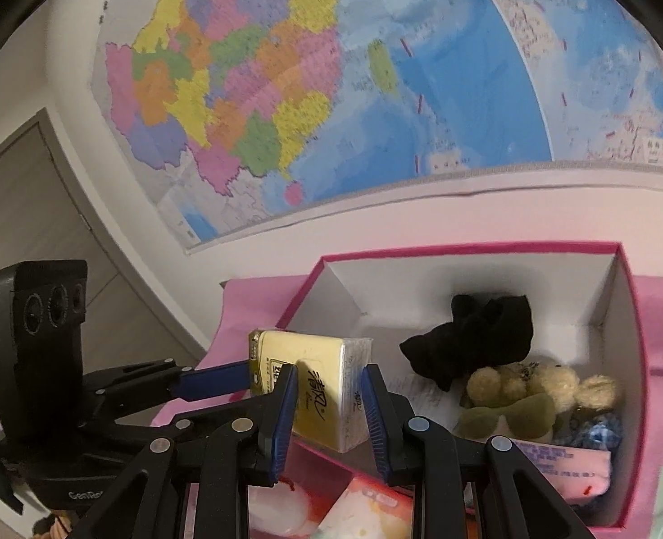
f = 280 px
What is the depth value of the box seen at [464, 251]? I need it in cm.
That's 19.8 cm.
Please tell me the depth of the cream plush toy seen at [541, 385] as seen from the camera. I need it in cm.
12.5 cm or so.
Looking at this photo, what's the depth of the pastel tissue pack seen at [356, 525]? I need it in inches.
Roughly 4.4 in.
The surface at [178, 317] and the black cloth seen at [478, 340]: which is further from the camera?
It would be the surface at [178, 317].
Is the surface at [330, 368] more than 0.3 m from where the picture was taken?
No.
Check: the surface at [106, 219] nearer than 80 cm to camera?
No.
